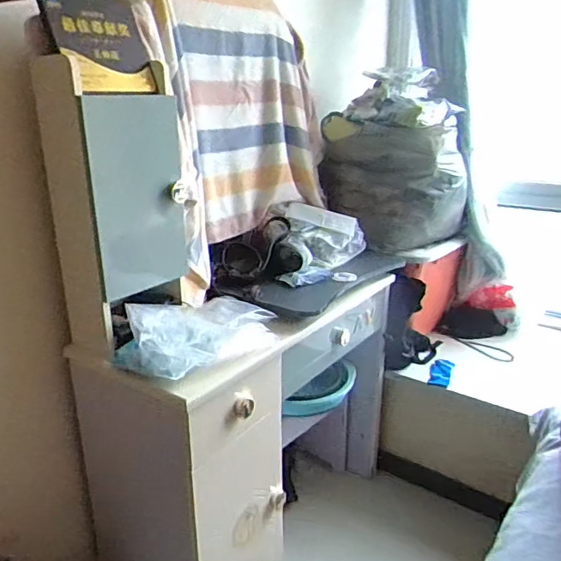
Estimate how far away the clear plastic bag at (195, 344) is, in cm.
115.7
